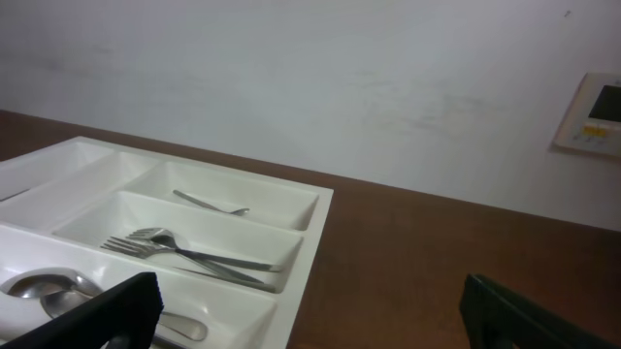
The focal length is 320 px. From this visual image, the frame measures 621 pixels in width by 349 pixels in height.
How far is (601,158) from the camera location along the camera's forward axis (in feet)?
1.77

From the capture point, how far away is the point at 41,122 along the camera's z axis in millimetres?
690

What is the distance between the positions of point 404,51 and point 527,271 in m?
0.39

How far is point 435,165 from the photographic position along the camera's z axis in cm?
60.2

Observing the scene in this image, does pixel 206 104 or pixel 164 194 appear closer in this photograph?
pixel 164 194

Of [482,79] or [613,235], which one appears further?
[613,235]

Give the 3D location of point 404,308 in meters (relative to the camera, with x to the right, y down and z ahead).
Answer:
(0.106, 0.149, 0.344)

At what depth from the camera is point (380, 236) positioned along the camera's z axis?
0.47 m

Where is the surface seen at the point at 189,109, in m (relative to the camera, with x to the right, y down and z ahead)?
(-0.243, -0.133, 0.648)

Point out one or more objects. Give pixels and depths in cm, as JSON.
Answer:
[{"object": "small wall panel", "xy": [593, 114], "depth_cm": 50.7}]

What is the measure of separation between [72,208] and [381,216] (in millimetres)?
447

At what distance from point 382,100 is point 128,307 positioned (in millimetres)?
555

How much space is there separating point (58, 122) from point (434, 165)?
81.7 cm

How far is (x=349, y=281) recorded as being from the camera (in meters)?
0.37

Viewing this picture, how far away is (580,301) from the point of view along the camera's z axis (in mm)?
395

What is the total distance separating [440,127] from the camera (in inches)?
22.61

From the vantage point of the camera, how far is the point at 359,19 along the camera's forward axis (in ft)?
1.74
